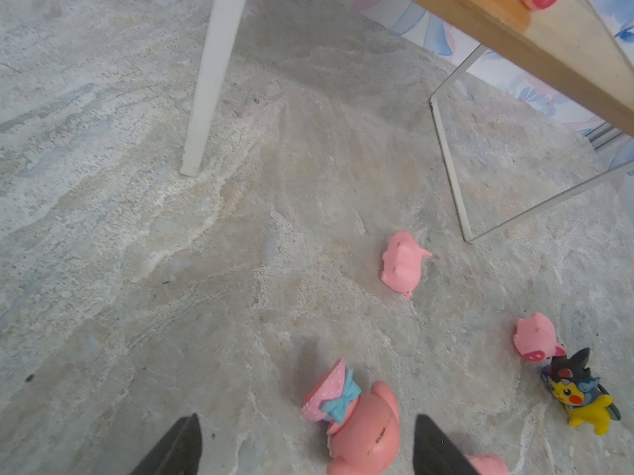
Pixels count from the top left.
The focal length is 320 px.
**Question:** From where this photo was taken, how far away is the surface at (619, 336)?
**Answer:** 41.3 centimetres

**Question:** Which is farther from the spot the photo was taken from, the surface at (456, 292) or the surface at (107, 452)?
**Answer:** The surface at (456, 292)

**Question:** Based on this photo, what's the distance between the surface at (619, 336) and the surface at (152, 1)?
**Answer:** 61.8 centimetres

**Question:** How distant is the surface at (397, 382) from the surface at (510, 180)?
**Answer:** 34.3 centimetres

